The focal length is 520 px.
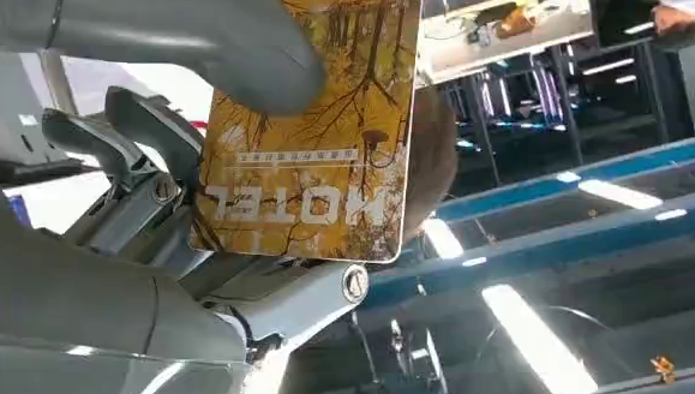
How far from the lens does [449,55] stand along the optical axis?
290.0 centimetres

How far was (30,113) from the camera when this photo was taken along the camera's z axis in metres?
1.29

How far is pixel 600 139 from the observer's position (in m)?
5.56

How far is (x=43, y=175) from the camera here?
1.25 metres

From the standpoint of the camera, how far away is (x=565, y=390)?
7.563 feet

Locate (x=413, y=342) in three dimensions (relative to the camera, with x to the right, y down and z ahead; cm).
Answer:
(27.4, 61.4, 225.4)

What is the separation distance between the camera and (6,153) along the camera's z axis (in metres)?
1.24

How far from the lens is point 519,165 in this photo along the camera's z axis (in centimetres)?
567.7

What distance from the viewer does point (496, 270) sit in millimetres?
3567
